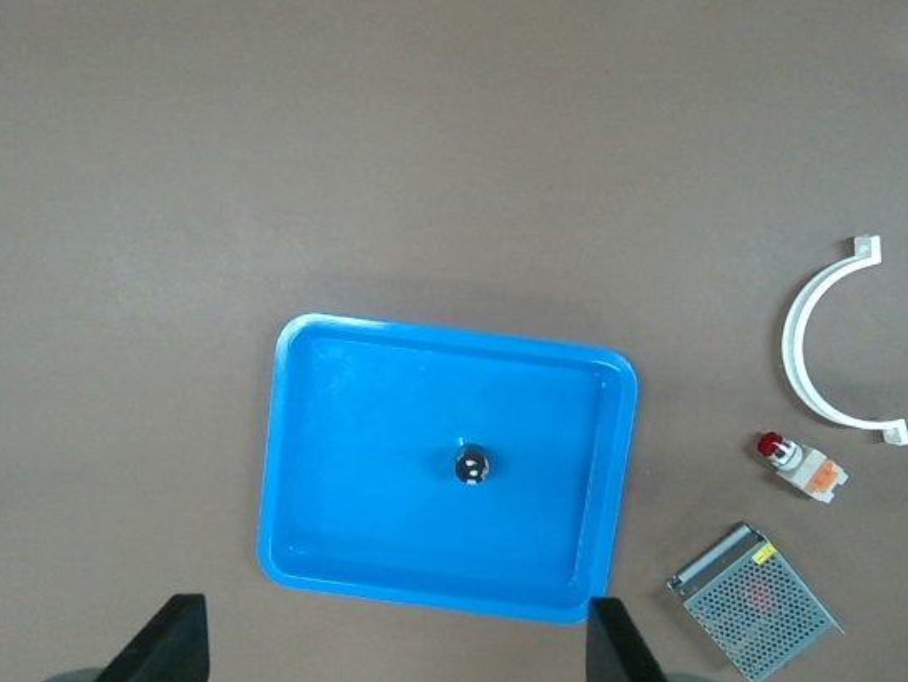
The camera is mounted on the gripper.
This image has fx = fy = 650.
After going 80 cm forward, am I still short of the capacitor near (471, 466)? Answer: no
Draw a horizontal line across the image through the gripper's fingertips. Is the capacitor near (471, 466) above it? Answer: yes
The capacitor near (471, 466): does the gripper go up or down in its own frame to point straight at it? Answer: down
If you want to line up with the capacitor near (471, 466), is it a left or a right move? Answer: right
